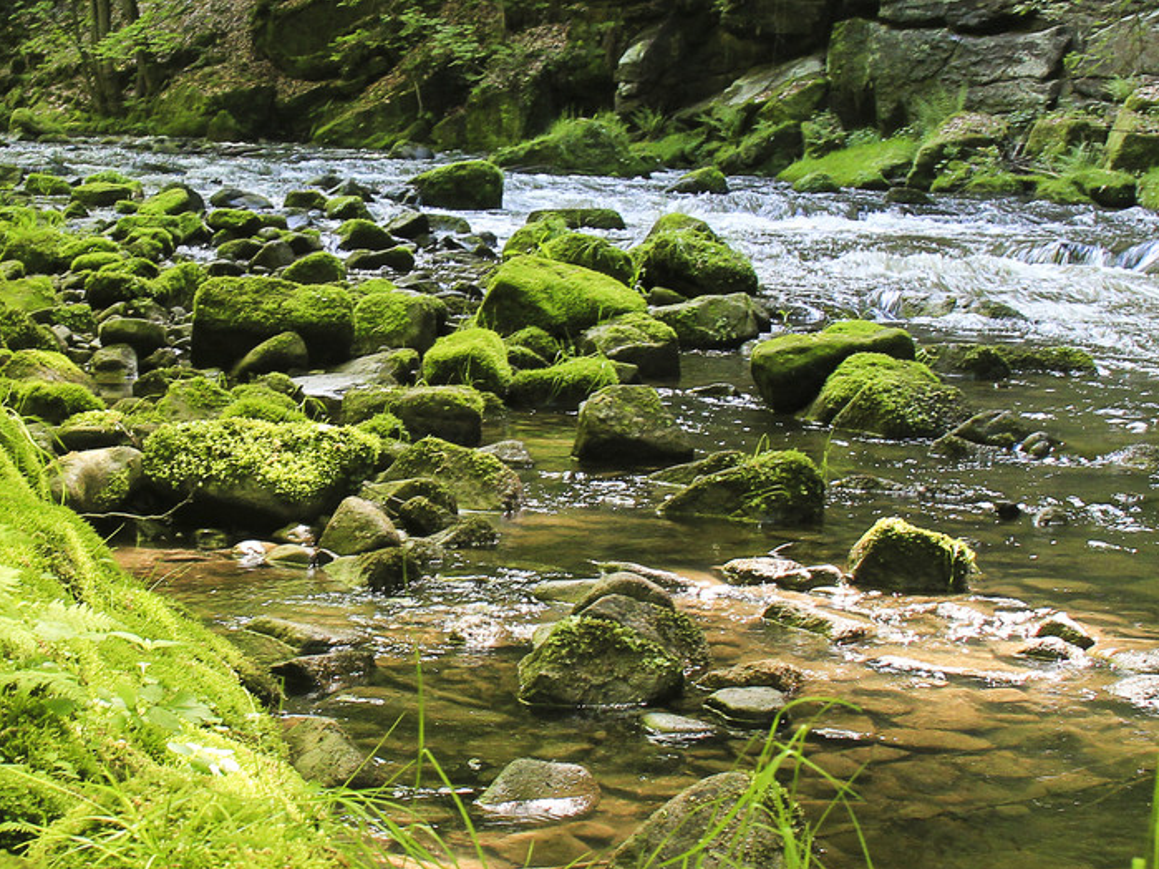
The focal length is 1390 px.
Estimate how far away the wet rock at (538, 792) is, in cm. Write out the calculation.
Endpoints: (478, 799), (598, 799)
Real span ≈ 35.2 cm
Span in pixels = 598 - 478 = 120 px
Distance = focal length * real span / span in pixels = 1390 * 35.2 / 120 = 407.7 cm
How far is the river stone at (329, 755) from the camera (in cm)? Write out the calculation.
Endpoints: (288, 757), (367, 757)
Real span ≈ 23.0 cm
Span in pixels = 367 - 288 = 79 px
Distance = focal length * real span / span in pixels = 1390 * 23.0 / 79 = 404.7 cm
